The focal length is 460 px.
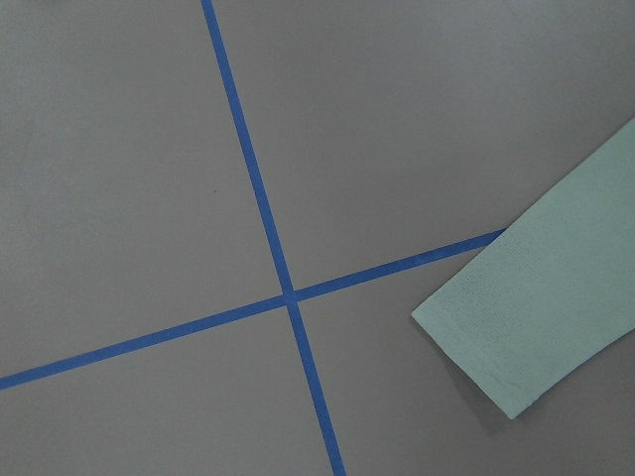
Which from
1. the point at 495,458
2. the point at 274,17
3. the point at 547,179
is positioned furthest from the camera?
the point at 274,17

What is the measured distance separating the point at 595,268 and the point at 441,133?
180 mm

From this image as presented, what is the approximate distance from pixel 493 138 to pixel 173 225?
0.303 metres

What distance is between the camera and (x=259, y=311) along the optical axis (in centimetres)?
40.7

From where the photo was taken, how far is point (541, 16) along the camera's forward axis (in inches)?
17.23

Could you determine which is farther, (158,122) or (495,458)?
(158,122)

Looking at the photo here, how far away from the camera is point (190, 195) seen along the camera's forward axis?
423mm

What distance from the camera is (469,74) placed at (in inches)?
16.98

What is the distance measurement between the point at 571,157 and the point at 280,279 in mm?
285

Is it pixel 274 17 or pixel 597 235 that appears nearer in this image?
pixel 597 235

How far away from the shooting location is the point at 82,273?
41.6 cm

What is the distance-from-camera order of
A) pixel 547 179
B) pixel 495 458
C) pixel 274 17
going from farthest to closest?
pixel 274 17 > pixel 547 179 > pixel 495 458

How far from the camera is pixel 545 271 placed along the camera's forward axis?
0.403 m

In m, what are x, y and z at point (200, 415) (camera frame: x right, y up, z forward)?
(-0.101, -0.150, 0.396)

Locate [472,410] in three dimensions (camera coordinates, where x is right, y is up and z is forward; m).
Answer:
(0.131, -0.144, 0.391)

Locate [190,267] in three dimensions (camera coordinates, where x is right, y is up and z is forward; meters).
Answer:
(-0.115, -0.024, 0.414)

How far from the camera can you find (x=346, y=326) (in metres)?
0.403

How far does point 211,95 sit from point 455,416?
0.362 meters

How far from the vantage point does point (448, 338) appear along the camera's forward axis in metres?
0.394

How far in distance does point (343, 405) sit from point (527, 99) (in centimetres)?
32.2

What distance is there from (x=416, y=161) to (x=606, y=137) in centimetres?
17.5

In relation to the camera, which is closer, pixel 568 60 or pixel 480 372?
pixel 480 372

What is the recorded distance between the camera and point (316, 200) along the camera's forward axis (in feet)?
1.376
